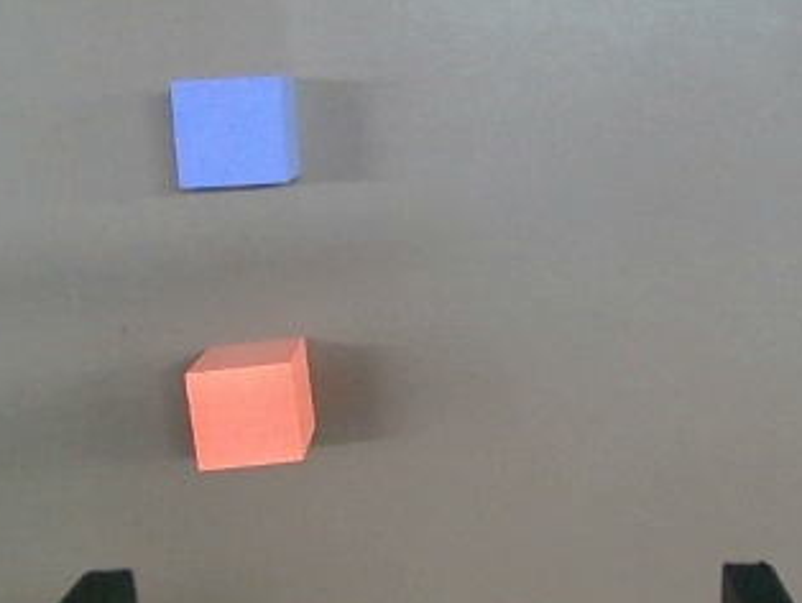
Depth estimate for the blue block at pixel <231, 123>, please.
0.554 m
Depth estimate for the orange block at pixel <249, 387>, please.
0.577 m
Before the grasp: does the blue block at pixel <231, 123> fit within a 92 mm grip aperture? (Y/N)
Y
